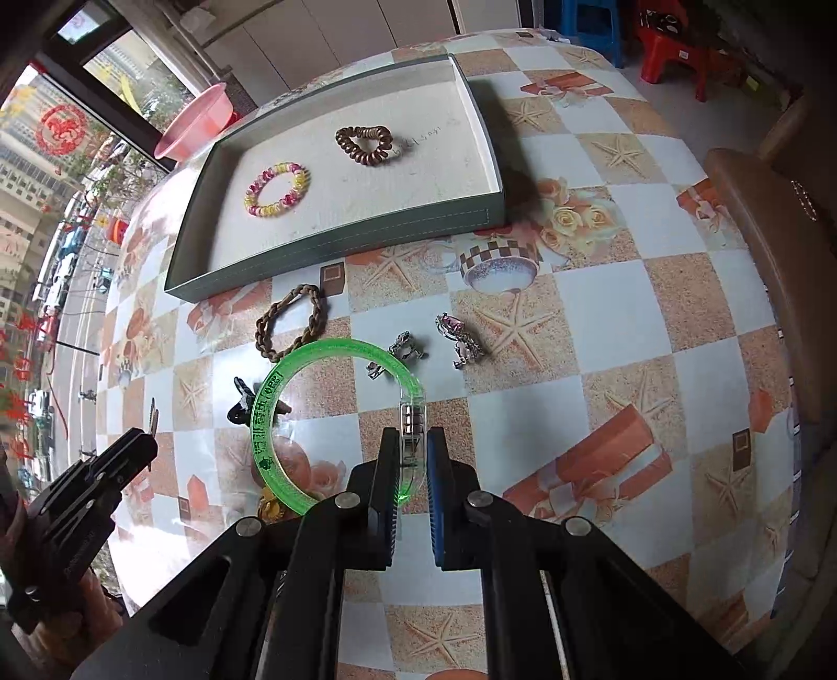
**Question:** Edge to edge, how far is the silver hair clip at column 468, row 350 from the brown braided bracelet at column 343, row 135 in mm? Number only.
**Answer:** 143

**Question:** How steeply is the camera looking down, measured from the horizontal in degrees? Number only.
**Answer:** 69

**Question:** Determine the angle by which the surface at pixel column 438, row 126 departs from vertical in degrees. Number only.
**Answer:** 88

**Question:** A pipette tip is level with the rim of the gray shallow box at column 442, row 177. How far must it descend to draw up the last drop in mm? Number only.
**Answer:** 30

